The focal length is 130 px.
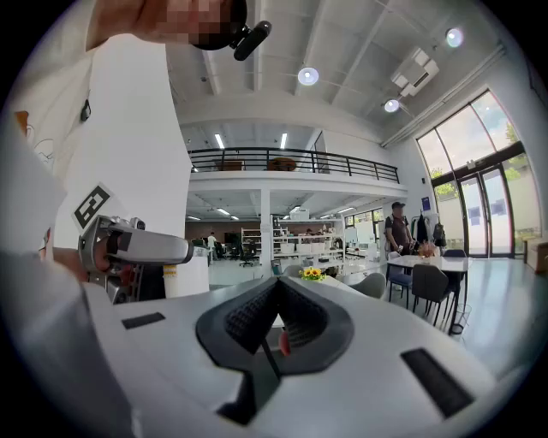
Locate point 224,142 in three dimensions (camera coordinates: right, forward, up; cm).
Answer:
(-273.7, 592.1, 380.5)

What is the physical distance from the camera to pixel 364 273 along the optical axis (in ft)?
10.296

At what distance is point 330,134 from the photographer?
4146mm

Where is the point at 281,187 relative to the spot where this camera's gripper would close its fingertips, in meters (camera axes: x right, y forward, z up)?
(0.104, 3.148, 0.766)

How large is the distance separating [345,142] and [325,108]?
1.558 metres

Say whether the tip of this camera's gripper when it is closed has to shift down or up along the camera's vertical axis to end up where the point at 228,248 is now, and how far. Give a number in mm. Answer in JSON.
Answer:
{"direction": "down", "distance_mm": 2016}

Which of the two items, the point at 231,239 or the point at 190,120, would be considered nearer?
the point at 190,120

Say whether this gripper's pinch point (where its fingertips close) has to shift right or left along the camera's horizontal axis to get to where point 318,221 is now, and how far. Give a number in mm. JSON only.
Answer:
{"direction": "right", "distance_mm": 1116}

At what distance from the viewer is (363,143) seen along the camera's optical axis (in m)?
4.220

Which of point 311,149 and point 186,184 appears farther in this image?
point 311,149

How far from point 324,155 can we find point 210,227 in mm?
7535

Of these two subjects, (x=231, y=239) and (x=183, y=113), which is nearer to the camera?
(x=183, y=113)

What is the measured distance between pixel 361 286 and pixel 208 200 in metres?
5.388

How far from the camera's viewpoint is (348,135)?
4199 millimetres

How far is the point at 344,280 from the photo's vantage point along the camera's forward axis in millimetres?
2847

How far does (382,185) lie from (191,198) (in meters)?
6.530

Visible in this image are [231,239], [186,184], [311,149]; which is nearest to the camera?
[186,184]

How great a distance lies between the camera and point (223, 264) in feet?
19.948

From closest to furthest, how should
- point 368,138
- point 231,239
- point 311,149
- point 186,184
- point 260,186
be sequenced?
point 186,184 → point 260,186 → point 368,138 → point 311,149 → point 231,239

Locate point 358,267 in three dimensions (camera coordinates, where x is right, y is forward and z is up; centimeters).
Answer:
(321.6, 446.4, -206.5)

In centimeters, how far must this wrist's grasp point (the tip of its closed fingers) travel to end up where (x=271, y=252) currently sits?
303.3

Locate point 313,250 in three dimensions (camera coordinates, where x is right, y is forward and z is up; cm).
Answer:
(91.3, 312.8, -87.3)

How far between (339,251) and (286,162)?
2.945 meters

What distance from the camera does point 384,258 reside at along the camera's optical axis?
14.398ft

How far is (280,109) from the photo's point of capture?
3.716 meters

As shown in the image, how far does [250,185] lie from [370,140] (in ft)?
17.025

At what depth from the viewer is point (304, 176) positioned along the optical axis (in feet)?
10.773
